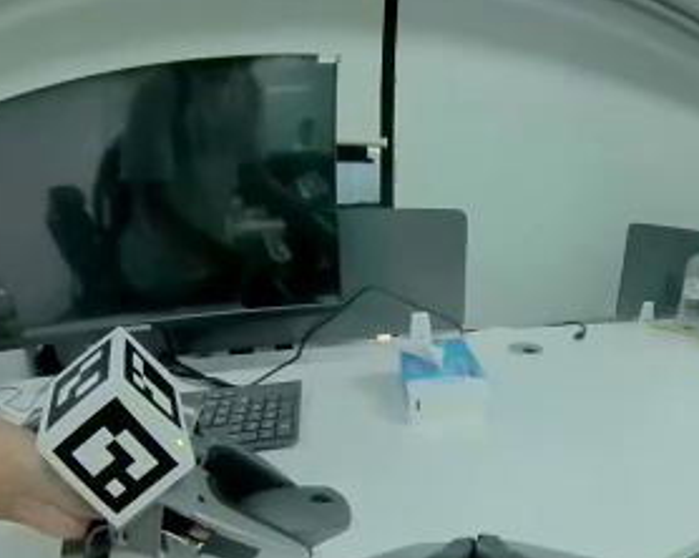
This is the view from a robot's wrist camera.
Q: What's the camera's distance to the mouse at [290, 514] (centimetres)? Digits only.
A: 27.3
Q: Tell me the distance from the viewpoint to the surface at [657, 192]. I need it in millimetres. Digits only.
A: 962
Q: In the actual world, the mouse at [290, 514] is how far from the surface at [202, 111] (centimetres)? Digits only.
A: 49.5
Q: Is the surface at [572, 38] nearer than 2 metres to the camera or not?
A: Yes
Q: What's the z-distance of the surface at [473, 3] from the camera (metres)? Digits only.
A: 0.882
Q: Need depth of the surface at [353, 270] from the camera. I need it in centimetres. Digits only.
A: 70.0
